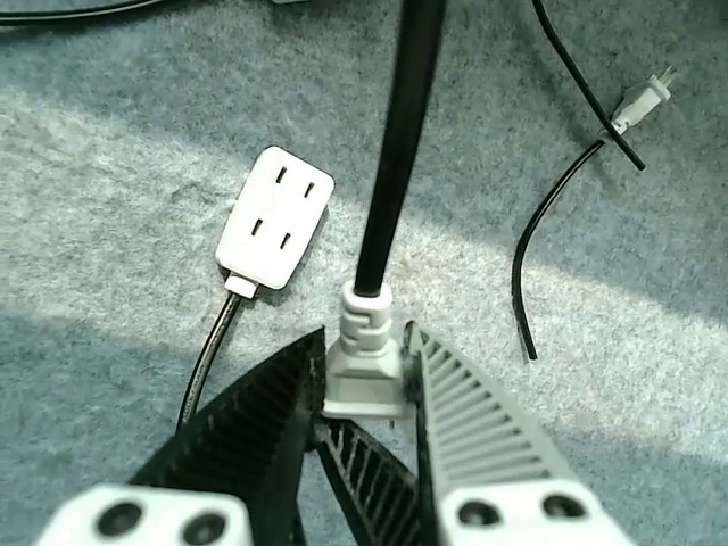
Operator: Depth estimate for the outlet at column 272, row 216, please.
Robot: Roughly 19.5 cm
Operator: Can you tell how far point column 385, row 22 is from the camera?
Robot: Roughly 21.8 cm
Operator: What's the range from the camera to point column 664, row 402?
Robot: Roughly 31.3 cm
